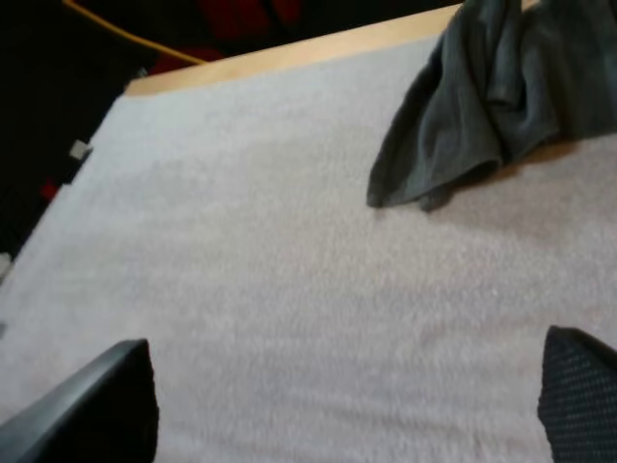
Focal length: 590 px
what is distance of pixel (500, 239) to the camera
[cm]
49.0

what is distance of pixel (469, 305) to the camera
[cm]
46.7

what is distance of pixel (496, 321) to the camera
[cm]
44.8

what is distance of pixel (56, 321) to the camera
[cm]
71.0

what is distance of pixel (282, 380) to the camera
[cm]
50.8

